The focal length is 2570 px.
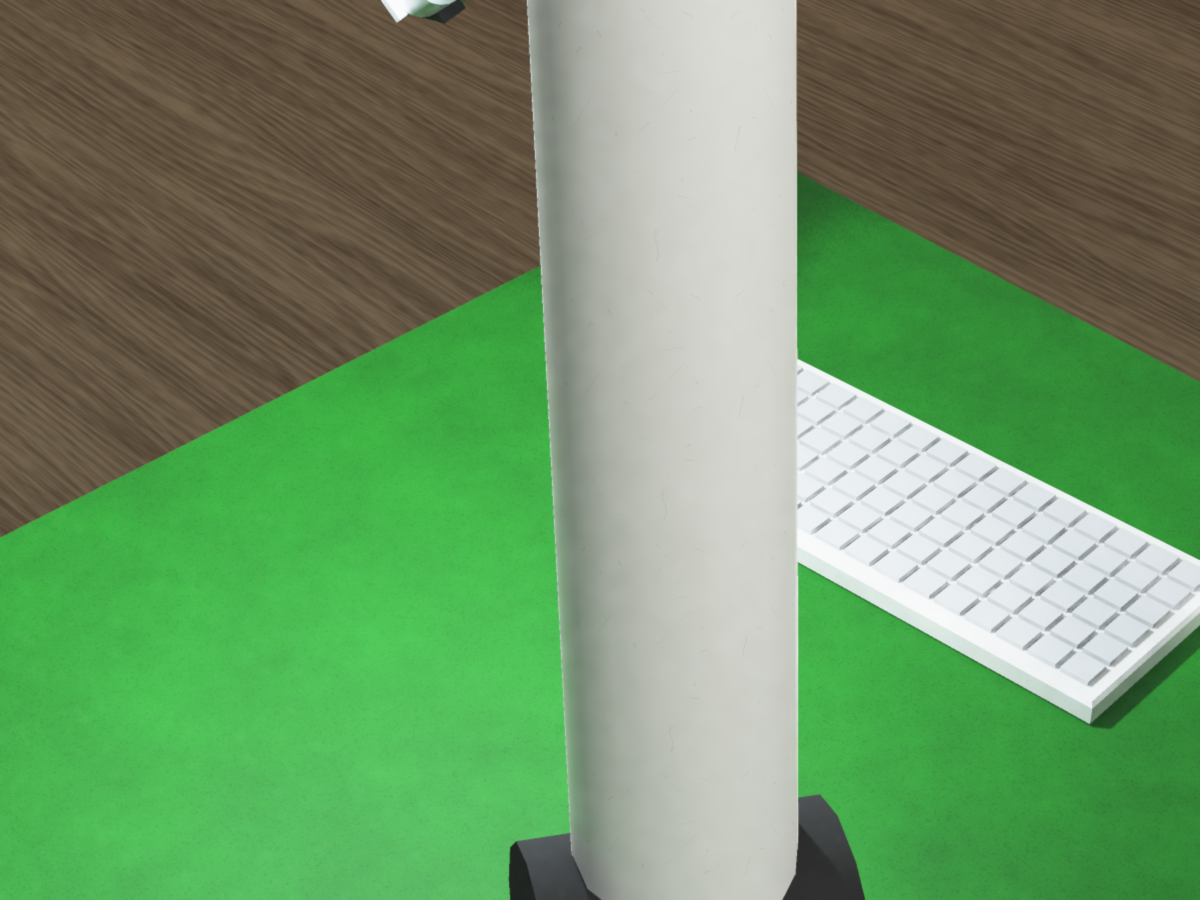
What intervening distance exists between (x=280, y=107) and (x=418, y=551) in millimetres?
2352

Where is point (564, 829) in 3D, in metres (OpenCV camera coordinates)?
(-0.016, 0.175, 1.183)

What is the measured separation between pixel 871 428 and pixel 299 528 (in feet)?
1.031

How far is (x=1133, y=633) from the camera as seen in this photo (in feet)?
4.151

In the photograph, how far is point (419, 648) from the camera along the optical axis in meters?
1.282

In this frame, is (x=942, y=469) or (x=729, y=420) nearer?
(x=729, y=420)

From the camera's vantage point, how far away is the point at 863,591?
1.307 meters

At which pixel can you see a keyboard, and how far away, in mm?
(983,552), 1316 mm

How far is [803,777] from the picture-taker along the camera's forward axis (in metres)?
1.210

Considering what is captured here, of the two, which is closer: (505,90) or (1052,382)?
(1052,382)

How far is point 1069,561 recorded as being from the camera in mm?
1310

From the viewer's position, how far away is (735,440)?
76.1 cm

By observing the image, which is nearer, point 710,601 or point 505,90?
point 710,601

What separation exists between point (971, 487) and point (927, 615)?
0.107 meters

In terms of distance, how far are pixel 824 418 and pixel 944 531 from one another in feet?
0.375

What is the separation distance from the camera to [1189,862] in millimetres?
1166

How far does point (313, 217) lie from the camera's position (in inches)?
132.88

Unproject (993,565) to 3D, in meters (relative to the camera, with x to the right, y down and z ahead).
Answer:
(0.200, 0.059, 1.307)
